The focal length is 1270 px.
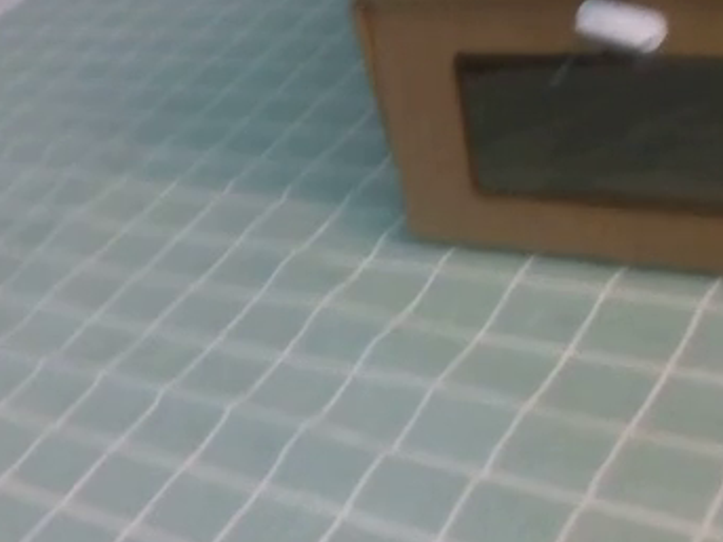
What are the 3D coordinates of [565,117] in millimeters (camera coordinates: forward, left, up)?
(577, -92, 69)

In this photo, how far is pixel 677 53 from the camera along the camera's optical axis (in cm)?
52.4

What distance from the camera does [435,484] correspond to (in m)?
0.533

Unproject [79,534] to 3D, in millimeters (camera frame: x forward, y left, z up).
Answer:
(576, 128, -120)

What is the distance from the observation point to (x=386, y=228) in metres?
0.710

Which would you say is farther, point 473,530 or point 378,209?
point 378,209

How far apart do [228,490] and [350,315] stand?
12.4 cm

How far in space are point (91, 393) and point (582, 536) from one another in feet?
0.951

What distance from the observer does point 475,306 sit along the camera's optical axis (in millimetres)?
626

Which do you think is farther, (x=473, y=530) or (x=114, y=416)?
(x=114, y=416)

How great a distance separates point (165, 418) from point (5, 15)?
74.2cm

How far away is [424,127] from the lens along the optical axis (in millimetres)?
632

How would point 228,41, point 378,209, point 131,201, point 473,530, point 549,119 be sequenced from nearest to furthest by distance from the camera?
point 473,530 < point 549,119 < point 378,209 < point 131,201 < point 228,41

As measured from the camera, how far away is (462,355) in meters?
0.598

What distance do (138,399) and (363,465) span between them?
149 mm

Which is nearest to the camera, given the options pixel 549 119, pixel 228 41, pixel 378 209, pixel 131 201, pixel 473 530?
pixel 473 530

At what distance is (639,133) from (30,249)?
427 millimetres

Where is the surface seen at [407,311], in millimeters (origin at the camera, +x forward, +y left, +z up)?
(640, -23, -20)

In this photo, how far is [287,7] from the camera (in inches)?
40.58

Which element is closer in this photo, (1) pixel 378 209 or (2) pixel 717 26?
(2) pixel 717 26

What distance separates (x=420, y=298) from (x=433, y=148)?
2.98 inches

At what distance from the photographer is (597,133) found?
0.573 meters

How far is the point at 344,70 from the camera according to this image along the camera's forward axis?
0.900 meters
